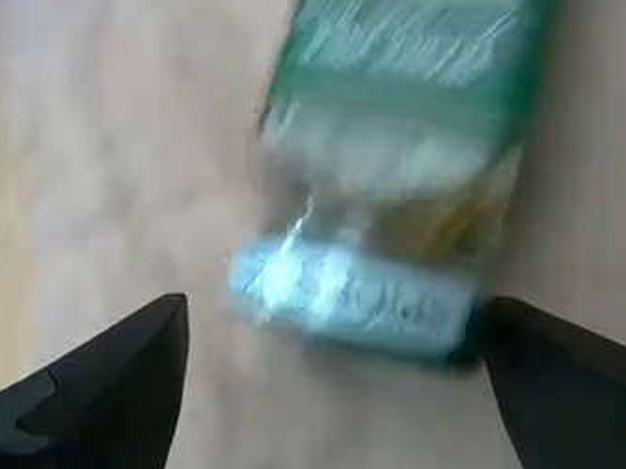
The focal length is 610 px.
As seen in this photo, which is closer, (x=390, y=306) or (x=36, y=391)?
(x=36, y=391)

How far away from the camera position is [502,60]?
3.52 inches

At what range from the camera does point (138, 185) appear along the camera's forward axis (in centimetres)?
14.2

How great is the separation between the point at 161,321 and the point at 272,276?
0.018 metres

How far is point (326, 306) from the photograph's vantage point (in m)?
0.089

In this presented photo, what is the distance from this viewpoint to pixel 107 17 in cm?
15.4

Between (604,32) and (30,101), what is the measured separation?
138 millimetres

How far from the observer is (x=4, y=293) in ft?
0.486

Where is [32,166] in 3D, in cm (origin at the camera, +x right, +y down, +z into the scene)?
(-7.3, -1.8, 15.0)

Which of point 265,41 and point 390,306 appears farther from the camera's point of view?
point 265,41

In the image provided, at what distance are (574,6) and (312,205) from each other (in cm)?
8.0

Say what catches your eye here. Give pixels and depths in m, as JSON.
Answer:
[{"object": "green spice packet", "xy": [416, 99], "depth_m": 0.091}]

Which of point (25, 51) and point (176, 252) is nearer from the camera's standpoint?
point (176, 252)

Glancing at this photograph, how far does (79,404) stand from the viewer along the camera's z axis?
2.50 inches

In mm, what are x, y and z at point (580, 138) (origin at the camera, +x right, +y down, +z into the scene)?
(53, -19, 124)

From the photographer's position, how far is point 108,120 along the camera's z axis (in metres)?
0.147

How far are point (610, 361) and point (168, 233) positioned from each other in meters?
0.093

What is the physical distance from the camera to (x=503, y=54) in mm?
90
